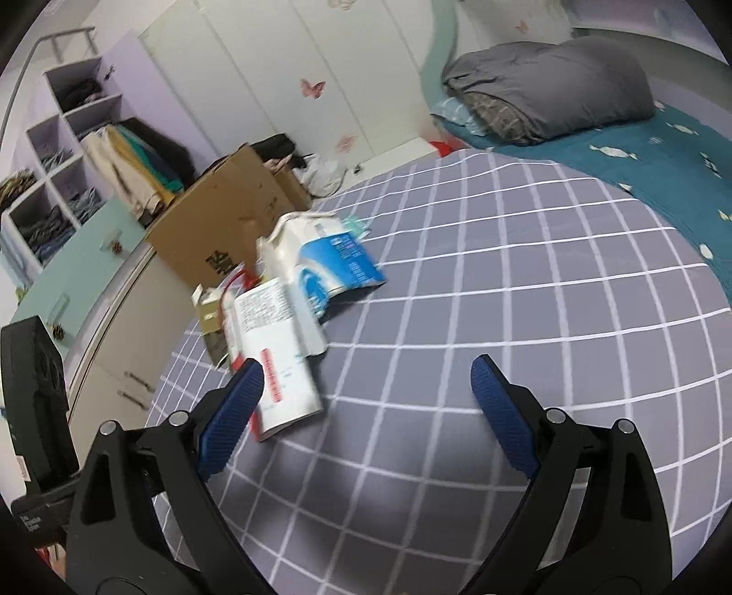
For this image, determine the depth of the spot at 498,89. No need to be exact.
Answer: The depth is 0.71 meters.
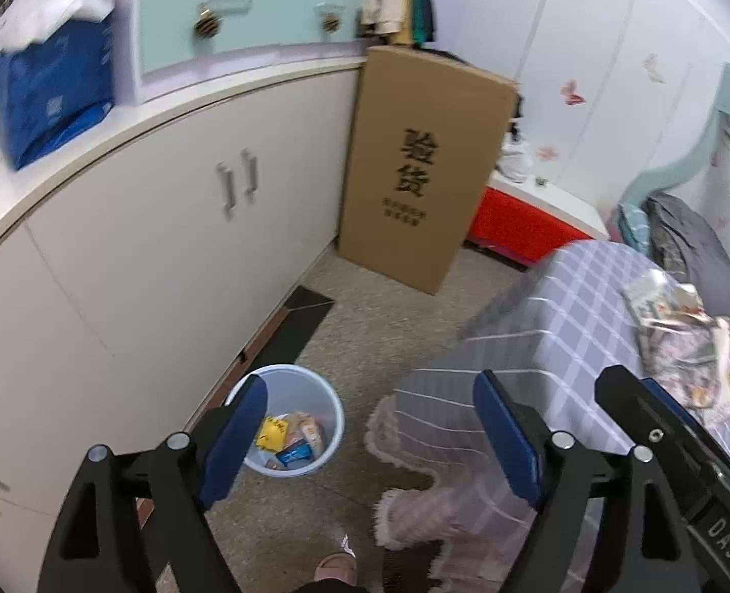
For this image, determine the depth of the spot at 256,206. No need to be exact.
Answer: The depth is 0.65 meters.
